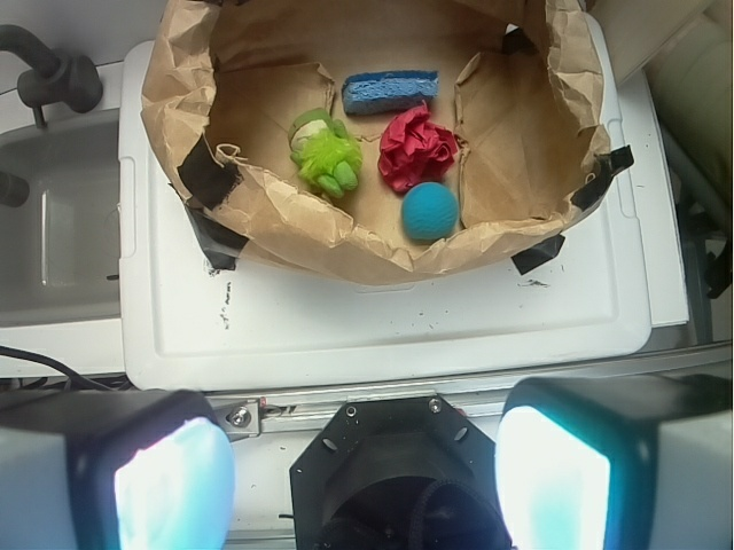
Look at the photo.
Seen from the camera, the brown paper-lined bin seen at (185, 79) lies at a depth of 19.3 centimetres.
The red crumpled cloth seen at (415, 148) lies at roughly 25.5 centimetres from the camera.
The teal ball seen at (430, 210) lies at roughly 26.5 centimetres from the camera.
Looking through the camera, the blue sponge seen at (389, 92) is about 27.2 centimetres away.
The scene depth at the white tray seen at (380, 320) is 28.9 centimetres.
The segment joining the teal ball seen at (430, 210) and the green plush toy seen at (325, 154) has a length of 8.2 centimetres.
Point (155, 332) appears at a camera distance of 29.3 centimetres.
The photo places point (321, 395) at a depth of 28.5 centimetres.
